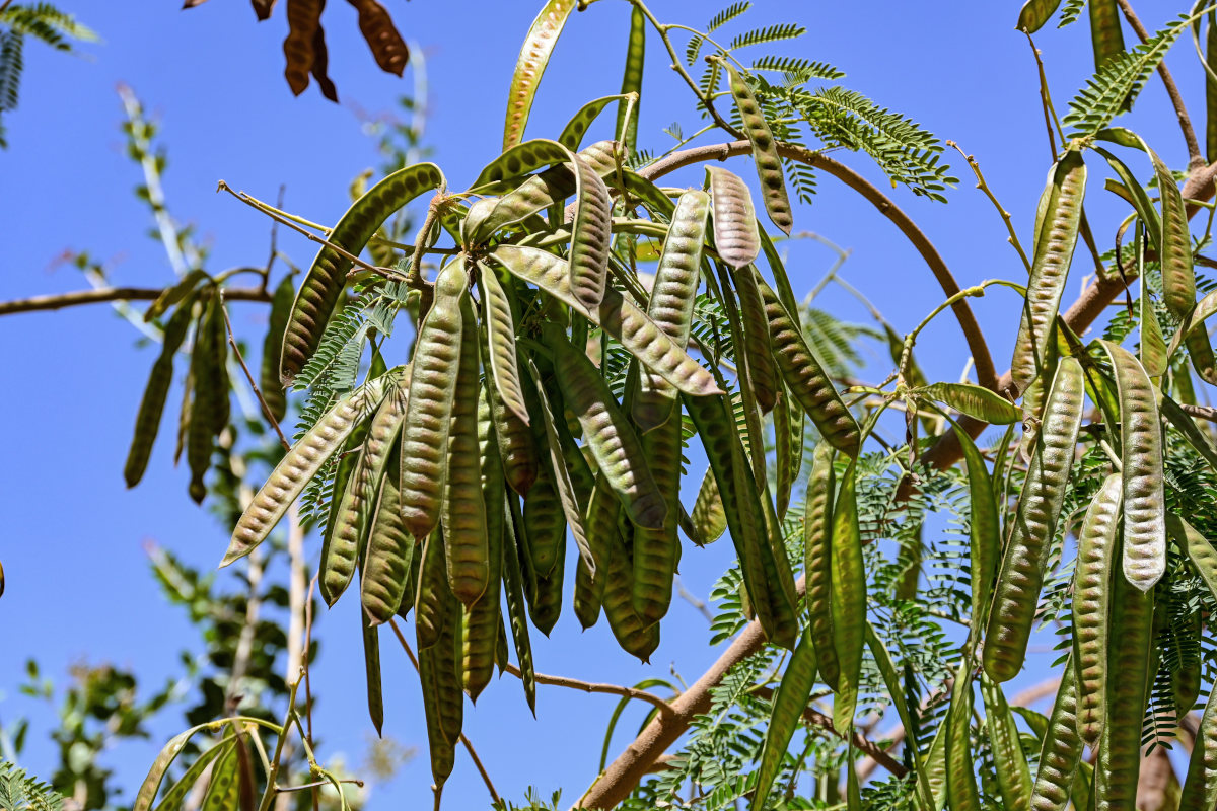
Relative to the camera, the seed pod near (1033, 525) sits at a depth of 72.8 cm.
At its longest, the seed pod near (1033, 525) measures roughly 13.6 cm.
